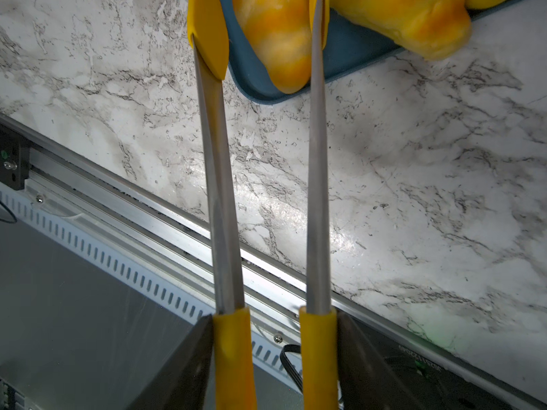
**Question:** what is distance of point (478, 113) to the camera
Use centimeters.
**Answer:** 17.5 cm.

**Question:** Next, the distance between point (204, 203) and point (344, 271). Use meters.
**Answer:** Roughly 0.163 m in a straight line.

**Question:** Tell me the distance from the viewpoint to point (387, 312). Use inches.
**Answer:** Somewhere near 9.3 in.

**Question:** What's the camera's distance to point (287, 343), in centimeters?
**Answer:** Maybe 27.2 cm.

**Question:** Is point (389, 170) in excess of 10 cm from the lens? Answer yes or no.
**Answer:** Yes.

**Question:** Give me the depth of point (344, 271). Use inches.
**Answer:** It's 9.3 in away.

